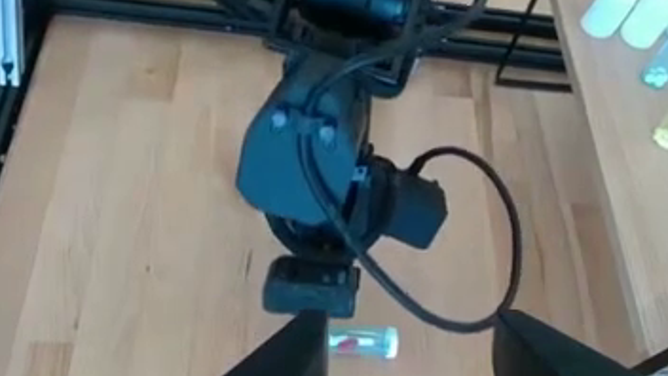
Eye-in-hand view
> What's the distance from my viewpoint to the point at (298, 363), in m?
Seen from the camera, the point at (298, 363) lies at a depth of 0.080 m.
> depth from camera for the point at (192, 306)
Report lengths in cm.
The estimated depth of the point at (192, 306) from the camera is 52.5 cm.
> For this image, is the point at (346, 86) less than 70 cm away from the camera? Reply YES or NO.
YES.
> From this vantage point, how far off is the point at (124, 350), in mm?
The point at (124, 350) appears at a camera distance of 497 mm.
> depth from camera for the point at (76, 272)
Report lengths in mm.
Looking through the camera, the point at (76, 272) is about 528 mm away.
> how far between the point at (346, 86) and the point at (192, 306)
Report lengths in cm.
Going straight from the point at (346, 86) to the point at (192, 306) covers 29.1 cm.
